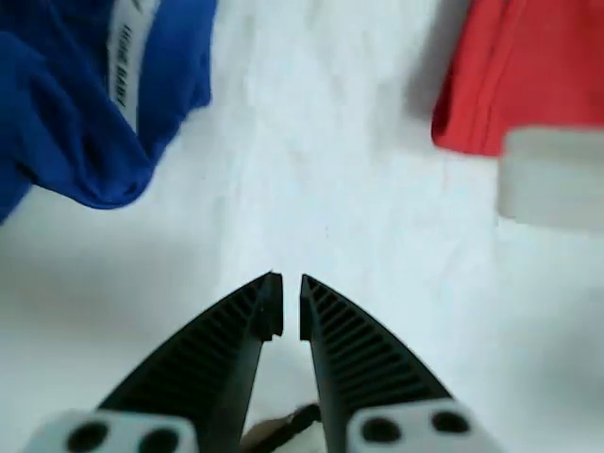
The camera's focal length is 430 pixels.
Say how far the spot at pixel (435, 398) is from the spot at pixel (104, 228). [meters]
0.148 m
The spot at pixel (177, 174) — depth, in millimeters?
168 mm
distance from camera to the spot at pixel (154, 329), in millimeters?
204 mm
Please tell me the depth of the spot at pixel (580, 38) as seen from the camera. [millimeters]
144 mm
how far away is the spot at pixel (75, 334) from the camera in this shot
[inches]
8.1 in
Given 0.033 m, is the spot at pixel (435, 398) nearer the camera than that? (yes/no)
no
